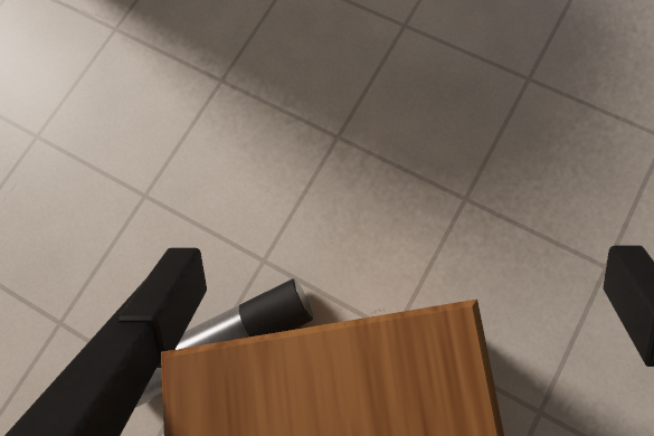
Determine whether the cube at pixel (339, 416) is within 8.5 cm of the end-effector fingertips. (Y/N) Y
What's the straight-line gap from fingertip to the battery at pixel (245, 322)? roughly 3.8 cm
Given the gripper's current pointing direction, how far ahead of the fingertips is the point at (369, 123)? roughly 4.4 cm
